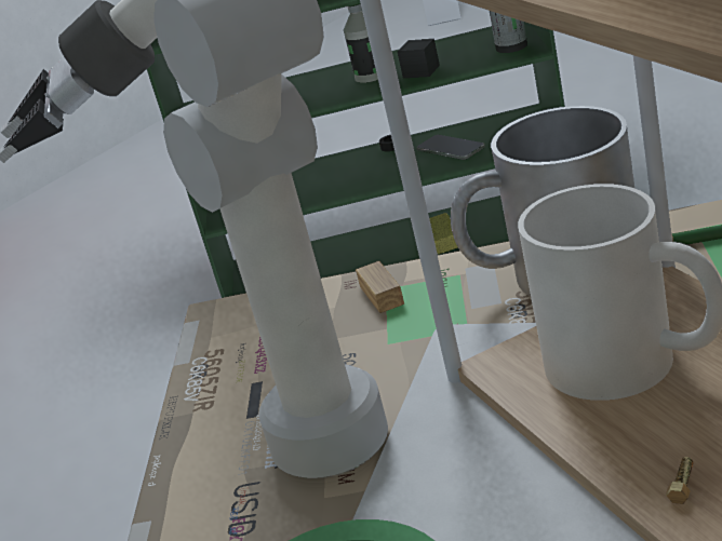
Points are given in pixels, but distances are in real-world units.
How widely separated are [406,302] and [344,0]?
58.76 inches

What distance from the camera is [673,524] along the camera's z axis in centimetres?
55.5

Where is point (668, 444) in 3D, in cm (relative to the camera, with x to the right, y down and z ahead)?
(15.9, 9.0, 60.5)

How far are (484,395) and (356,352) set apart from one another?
0.114m

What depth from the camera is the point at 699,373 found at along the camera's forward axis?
0.650m

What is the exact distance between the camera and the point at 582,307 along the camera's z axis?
0.621 meters

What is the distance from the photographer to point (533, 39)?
2367mm

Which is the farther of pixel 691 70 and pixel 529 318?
pixel 529 318

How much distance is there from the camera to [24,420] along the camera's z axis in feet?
7.610

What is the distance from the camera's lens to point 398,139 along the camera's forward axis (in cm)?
63.3

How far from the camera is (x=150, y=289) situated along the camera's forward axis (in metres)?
2.692

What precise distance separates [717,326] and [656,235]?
0.187 feet

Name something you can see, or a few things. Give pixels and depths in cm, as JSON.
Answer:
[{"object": "mug", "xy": [607, 291], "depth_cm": 61.3}, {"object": "block", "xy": [379, 286], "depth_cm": 80.2}, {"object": "bolt", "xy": [680, 483], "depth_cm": 56.5}]

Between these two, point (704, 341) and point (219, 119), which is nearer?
point (219, 119)

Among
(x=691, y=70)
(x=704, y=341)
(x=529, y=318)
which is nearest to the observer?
(x=691, y=70)

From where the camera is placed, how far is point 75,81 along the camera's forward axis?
950 millimetres

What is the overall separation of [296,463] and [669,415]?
205 millimetres

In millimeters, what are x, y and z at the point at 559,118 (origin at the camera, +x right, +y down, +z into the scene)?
(133, -102, 781)
